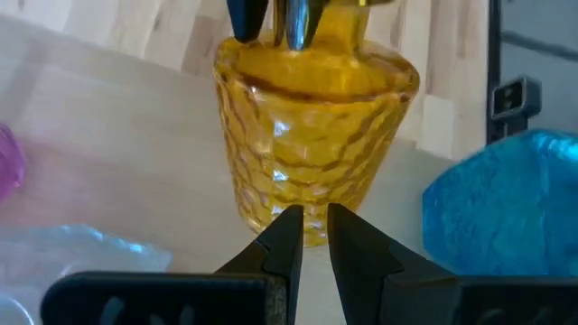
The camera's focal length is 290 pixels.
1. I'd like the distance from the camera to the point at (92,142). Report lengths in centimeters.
17.3 centimeters
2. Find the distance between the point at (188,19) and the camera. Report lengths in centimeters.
35.8 centimeters
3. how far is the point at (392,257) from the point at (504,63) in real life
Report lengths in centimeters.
50.1 centimeters
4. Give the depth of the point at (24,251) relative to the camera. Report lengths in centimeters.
15.5 centimeters
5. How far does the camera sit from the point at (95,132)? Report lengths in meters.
0.175 meters
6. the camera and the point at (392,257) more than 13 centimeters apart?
No
